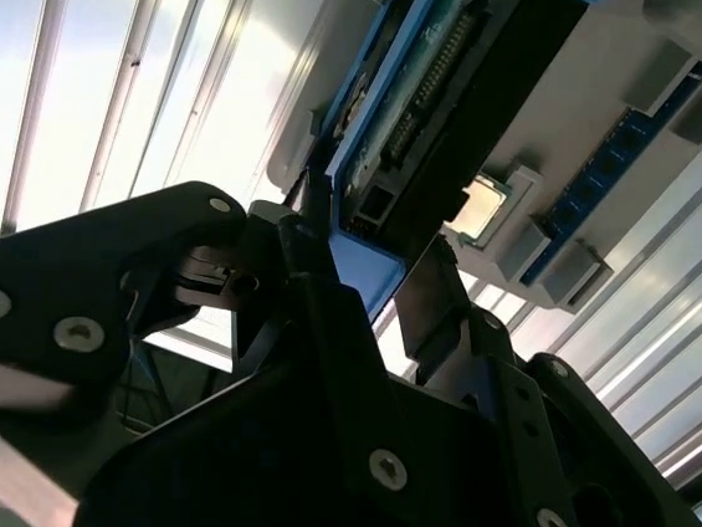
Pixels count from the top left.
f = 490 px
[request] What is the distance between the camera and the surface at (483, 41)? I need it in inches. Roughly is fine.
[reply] about 4 in
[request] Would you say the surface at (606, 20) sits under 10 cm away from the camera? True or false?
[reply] false
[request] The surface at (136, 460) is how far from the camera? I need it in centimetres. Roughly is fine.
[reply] about 6 cm
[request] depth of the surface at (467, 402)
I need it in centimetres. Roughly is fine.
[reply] about 10 cm
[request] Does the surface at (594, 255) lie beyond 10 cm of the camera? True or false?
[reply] true
